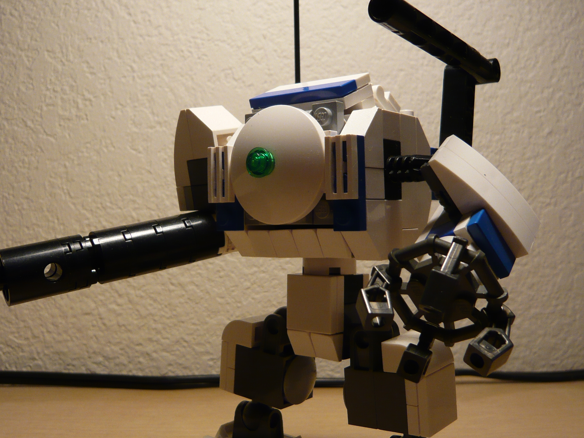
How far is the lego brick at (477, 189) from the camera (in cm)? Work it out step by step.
Opposite edges: (435, 152), (533, 242)
Real span ≈ 3.4 cm
Span in pixels = √((533 − 435)² + (242 − 152)²) = 133 px
Focal length ≈ 650 px
Depth = focal length × real span ÷ span in pixels = 650 × 3.4 ÷ 133 = 16.6 cm
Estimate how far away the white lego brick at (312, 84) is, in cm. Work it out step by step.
Opposite edges: (265, 92), (369, 76)
Real span ≈ 3.1 cm
Span in pixels = √((369 − 265)² + (92 − 76)²) = 105 px
Depth = focal length × real span ÷ span in pixels = 650 × 3.1 ÷ 105 = 19.2 cm
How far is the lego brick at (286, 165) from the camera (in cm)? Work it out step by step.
Opposite edges: (277, 104), (277, 224)
Real span ≈ 3.1 cm
Span in pixels = 224 − 104 = 120 px
Depth = focal length × real span ÷ span in pixels = 650 × 3.1 ÷ 120 = 16.8 cm
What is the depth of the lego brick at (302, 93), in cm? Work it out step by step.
Opposite edges: (249, 101), (368, 82)
Real span ≈ 3.5 cm
Span in pixels = √((368 − 249)² + (101 − 82)²) = 121 px
Depth = focal length × real span ÷ span in pixels = 650 × 3.5 ÷ 121 = 18.8 cm
